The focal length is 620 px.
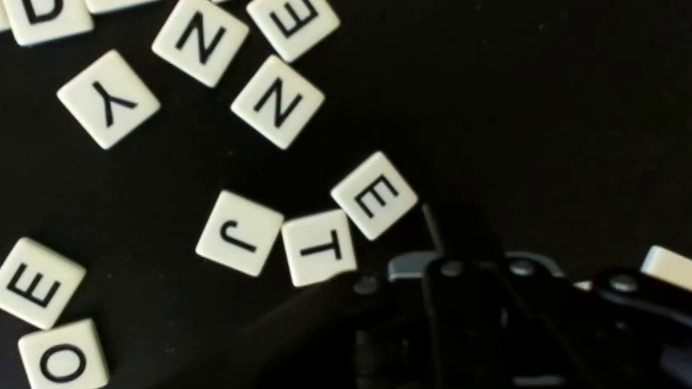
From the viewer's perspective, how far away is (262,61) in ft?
0.539

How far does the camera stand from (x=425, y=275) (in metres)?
0.127

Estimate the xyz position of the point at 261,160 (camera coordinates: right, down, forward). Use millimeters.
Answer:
(-23, -9, 169)

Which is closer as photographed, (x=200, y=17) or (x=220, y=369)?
(x=220, y=369)

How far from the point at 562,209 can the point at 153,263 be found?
12.0 centimetres

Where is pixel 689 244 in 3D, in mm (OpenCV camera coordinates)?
(109, 16, 197)

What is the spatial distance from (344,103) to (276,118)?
0.019 m

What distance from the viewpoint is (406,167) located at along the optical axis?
17.6 centimetres

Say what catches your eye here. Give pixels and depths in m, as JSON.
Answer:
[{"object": "black desk", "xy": [600, 72], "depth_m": 0.182}]

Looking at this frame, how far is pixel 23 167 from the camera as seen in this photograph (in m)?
0.158

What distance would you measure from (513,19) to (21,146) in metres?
0.137

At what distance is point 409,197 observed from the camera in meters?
0.177

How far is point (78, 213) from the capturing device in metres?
0.162

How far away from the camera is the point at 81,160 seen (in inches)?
6.30

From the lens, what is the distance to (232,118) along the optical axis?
16.5 cm

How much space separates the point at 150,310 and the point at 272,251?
0.037 m

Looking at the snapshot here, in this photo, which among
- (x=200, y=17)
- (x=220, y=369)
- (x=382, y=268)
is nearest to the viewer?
(x=220, y=369)
